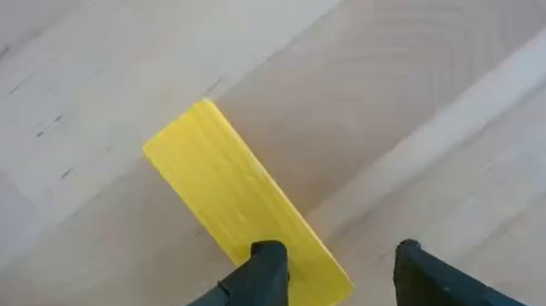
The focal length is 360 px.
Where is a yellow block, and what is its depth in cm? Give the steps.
Pixel: (199, 153)
Edges: (218, 242), (281, 192)
Size in pixels = √((281 − 218)² + (242 − 192)²) = 80 px
Real size ≈ 2.2 cm
Depth = focal length × real size / size in pixels = 360 × 2.2 / 80 = 9.9 cm
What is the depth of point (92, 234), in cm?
9.8
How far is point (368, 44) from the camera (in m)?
0.09
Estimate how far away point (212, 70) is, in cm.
9.0
